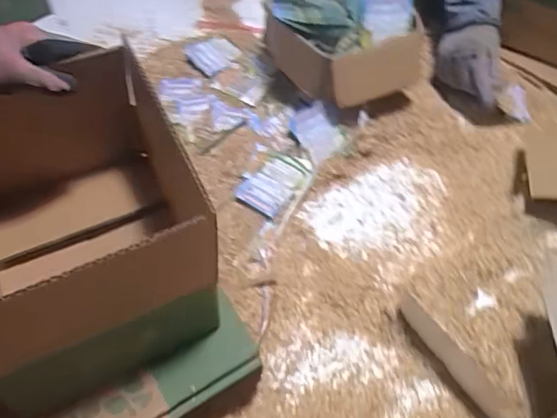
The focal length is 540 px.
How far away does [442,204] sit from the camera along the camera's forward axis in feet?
2.363

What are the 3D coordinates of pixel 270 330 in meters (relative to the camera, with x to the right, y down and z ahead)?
(-0.009, 0.138, 0.622)

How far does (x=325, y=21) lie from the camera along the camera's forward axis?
688mm

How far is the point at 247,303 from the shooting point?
2.048 ft

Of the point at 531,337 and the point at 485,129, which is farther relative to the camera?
the point at 485,129

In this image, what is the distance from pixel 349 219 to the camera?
0.705 meters

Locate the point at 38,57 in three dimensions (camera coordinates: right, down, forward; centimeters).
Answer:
(-21.2, -13.4, 46.8)

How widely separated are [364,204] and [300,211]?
0.088 metres

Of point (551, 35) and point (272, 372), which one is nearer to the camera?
point (272, 372)

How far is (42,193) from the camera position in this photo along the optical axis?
609 mm

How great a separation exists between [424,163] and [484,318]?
269mm

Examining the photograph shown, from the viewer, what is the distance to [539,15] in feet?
2.598

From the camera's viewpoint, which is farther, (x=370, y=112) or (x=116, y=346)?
(x=370, y=112)

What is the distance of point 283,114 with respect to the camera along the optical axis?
783mm

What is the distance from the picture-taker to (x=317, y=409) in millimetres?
575

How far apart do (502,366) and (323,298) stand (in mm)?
205

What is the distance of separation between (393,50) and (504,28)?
10.32 inches

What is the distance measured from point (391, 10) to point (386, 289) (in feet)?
1.237

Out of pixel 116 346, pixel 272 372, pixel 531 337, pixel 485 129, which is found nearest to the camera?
pixel 116 346

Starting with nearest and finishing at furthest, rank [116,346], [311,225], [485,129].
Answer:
[116,346] < [311,225] < [485,129]

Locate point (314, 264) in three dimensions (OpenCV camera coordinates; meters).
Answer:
(0.045, 0.068, 0.668)

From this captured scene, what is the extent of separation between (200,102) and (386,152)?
0.284 m

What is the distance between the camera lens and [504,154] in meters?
0.773
